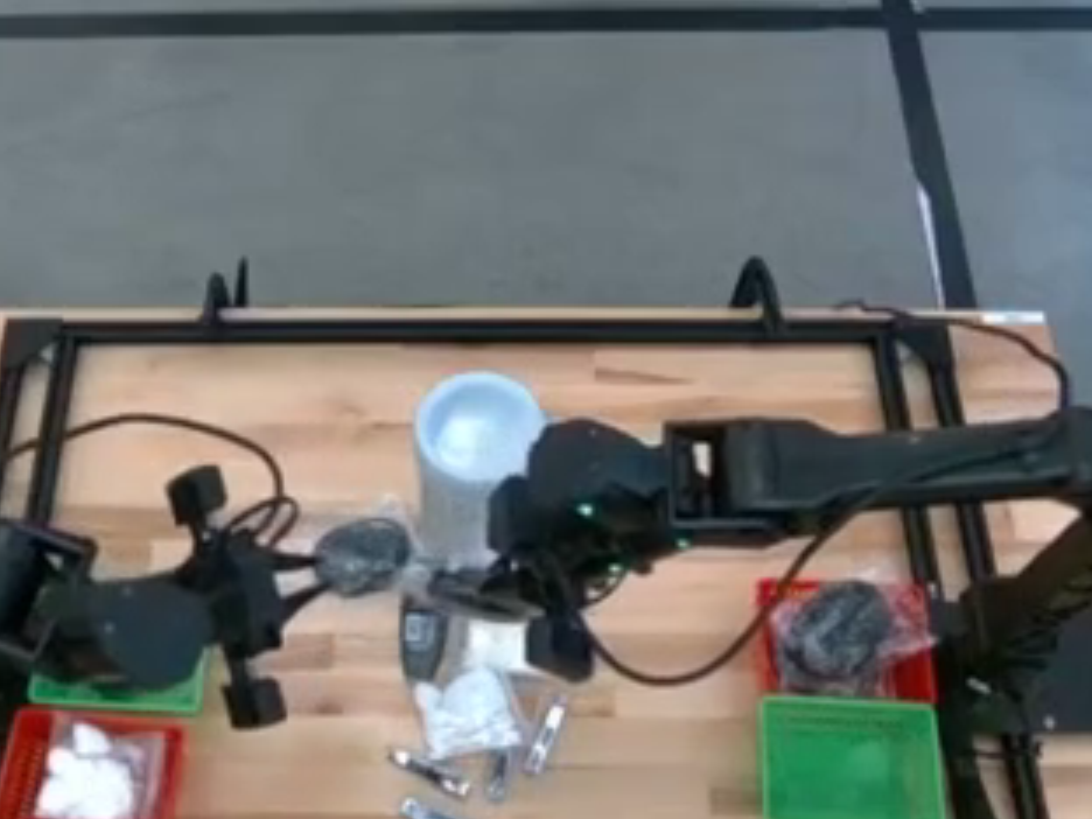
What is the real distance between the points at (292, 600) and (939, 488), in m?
0.430
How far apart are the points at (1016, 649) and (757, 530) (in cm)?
34.3
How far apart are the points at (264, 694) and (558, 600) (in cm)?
21.6
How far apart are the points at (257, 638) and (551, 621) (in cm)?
20.1
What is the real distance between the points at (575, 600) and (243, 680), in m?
0.238
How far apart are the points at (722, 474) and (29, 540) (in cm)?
42.6
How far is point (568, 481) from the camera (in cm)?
68.8
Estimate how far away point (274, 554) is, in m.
0.788
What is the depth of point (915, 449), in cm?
67.0
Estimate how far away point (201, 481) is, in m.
0.751
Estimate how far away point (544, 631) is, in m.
0.763
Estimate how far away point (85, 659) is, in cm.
64.2
